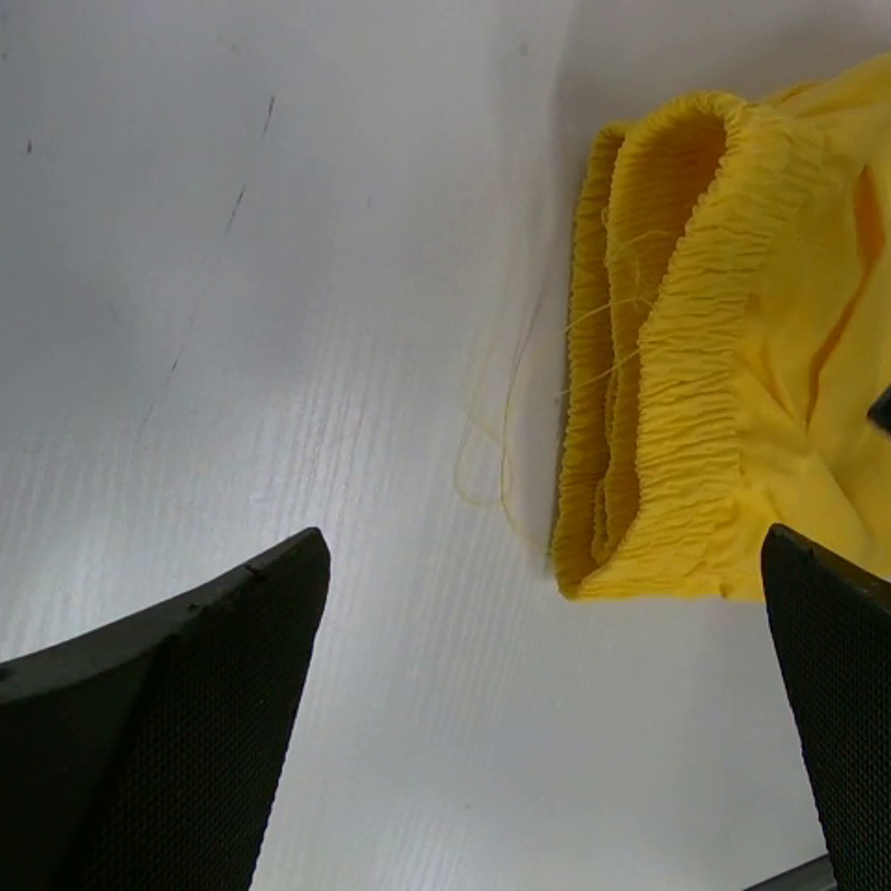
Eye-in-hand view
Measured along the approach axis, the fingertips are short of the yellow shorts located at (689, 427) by 3.2 inches.
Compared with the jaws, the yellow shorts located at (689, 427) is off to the right.
